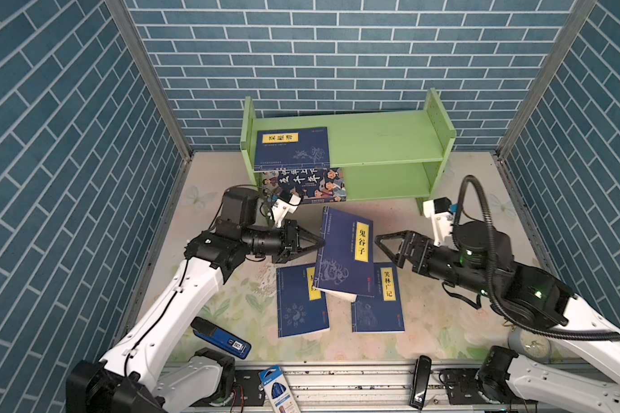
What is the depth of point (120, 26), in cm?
89.7
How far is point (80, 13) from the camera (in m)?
0.762
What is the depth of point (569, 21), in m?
0.900
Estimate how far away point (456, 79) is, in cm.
105.0
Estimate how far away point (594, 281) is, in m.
0.839
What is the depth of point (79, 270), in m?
0.744
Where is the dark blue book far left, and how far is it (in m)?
(285, 275), 0.928 m
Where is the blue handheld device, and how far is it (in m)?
(210, 331), 0.793 m
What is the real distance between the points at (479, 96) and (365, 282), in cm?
76.5
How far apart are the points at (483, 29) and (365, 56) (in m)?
0.338
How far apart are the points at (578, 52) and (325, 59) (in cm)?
69.8
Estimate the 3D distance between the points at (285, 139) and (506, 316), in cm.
62.6
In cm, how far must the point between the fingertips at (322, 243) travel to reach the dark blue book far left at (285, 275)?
27.1
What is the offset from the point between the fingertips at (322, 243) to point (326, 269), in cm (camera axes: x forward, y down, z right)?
-2.2, 5.0, 0.8
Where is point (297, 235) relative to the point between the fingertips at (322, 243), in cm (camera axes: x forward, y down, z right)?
-4.0, -2.4, -5.1
